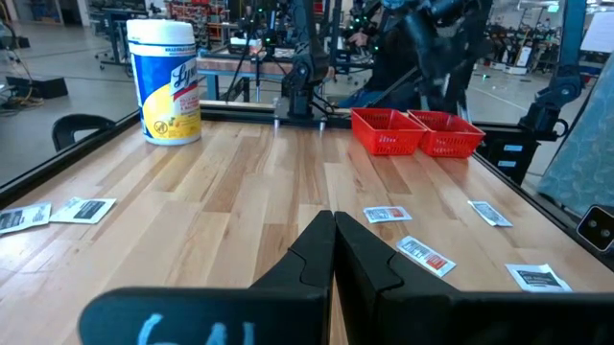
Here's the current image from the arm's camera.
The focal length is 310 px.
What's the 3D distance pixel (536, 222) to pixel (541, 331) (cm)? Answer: 49.3 cm
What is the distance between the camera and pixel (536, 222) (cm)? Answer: 43.1 cm
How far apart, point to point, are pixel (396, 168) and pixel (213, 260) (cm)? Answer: 36.5 cm
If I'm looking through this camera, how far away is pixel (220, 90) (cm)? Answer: 196.9 cm
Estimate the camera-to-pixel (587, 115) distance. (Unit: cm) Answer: 217.0 cm
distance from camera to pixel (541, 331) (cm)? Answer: 3.6 cm
